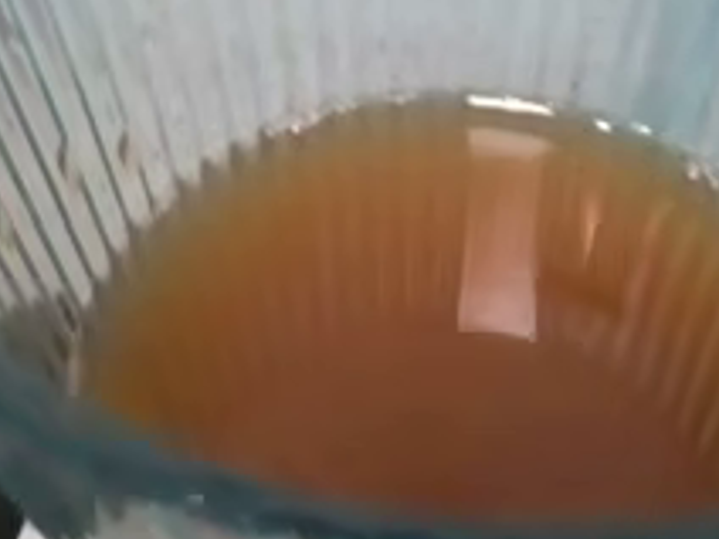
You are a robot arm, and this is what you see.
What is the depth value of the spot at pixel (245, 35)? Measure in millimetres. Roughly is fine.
127
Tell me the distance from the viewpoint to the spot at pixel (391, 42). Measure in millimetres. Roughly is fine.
135
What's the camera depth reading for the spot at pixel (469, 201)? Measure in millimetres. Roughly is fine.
136
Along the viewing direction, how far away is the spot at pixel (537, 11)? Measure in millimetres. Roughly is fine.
133
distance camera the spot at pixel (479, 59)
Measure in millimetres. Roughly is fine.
137
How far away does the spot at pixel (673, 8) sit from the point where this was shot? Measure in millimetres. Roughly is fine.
127
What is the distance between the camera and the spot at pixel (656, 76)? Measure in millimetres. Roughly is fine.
132
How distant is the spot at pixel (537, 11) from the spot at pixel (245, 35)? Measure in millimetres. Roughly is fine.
34
